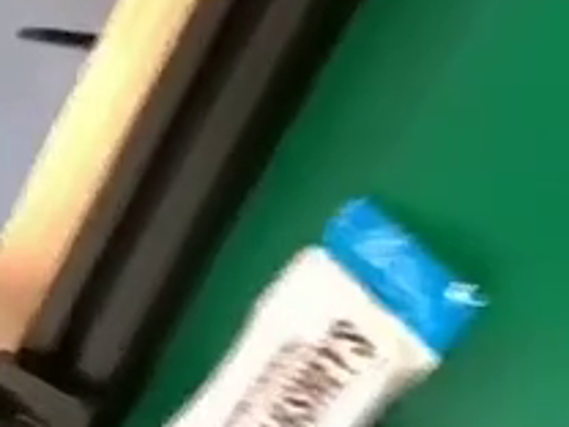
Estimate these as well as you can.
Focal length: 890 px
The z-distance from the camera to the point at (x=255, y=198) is 181 millimeters.
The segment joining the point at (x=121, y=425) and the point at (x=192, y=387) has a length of 19 millimeters.
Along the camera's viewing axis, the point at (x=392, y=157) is 168 millimeters out.
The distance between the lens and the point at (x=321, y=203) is 175 millimeters.
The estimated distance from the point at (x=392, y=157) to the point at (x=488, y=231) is 23 millimeters.
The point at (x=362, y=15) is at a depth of 171 millimeters.
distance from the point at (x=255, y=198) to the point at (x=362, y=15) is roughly 41 millimeters
